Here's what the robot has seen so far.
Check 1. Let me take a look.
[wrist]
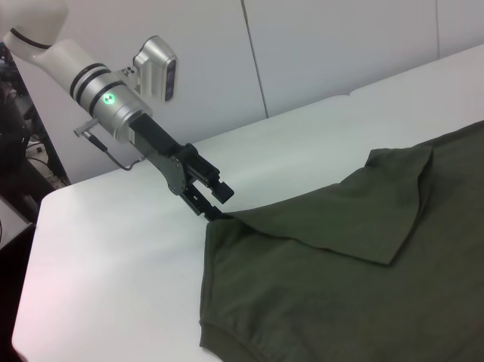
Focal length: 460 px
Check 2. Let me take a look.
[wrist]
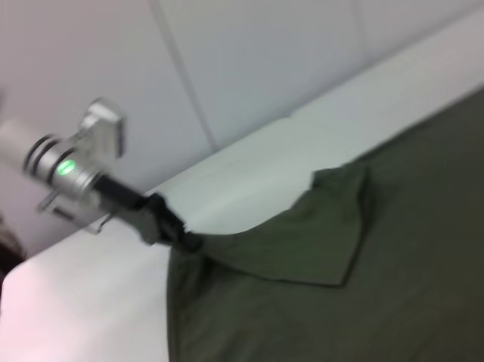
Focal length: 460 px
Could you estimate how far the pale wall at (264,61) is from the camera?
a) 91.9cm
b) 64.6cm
a
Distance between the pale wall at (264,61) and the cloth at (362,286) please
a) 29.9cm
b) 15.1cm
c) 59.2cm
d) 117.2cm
c
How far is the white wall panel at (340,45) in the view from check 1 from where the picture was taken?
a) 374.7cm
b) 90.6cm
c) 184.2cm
b
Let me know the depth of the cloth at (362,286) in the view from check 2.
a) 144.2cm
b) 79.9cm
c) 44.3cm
c
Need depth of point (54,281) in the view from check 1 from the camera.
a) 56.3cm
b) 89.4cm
a
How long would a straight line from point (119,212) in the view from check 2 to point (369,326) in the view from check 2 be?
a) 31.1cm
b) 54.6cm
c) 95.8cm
a
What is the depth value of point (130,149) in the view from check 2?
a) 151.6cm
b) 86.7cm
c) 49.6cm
b
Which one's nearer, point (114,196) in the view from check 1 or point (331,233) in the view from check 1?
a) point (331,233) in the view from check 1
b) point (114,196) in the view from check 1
a
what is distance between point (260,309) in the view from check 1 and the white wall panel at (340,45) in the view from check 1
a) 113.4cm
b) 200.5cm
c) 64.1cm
c
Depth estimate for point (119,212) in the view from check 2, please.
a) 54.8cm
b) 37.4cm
a
